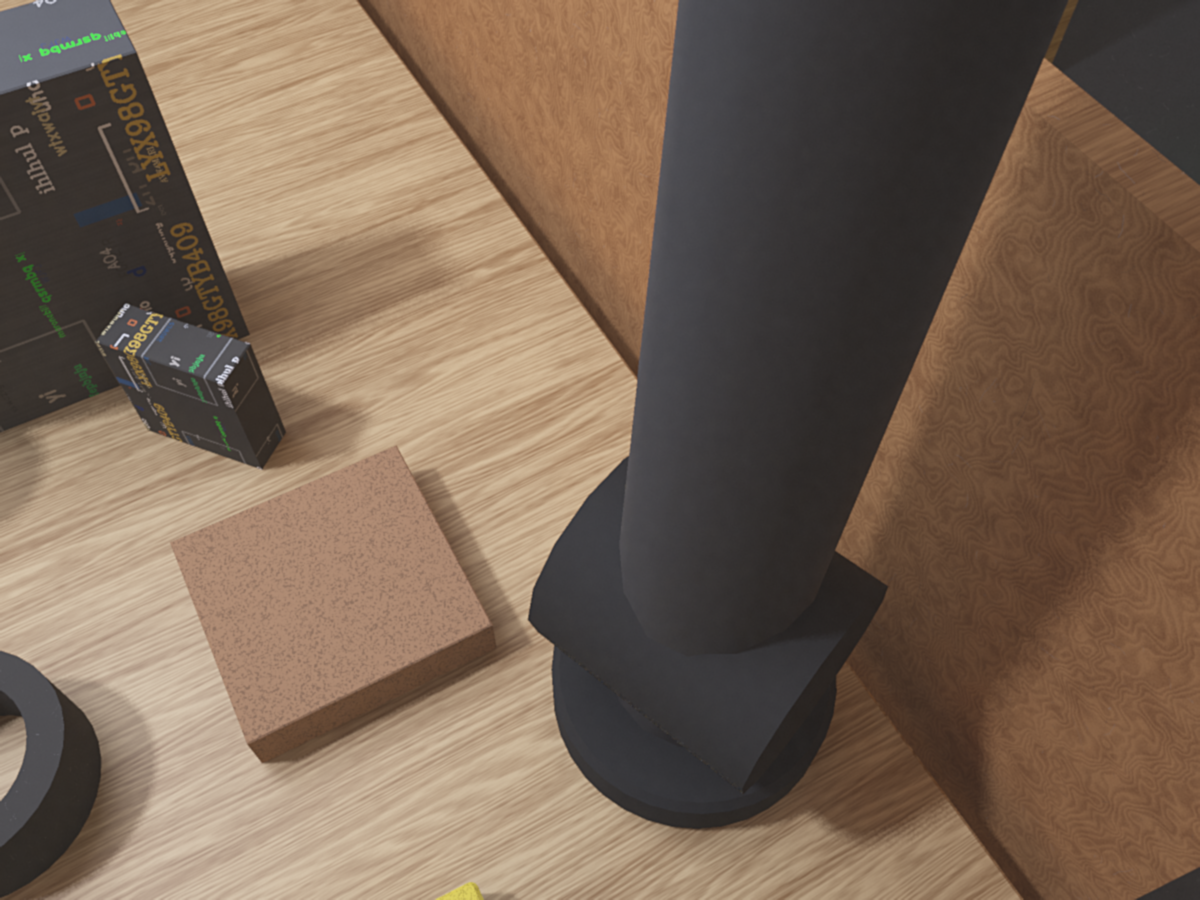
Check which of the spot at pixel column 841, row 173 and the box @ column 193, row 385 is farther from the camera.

The box @ column 193, row 385

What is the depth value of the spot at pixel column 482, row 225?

About 30.0 inches

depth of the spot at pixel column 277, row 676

About 21.7 inches

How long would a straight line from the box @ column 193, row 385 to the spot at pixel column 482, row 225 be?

About 9.7 inches

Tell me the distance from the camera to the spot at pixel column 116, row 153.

About 22.2 inches

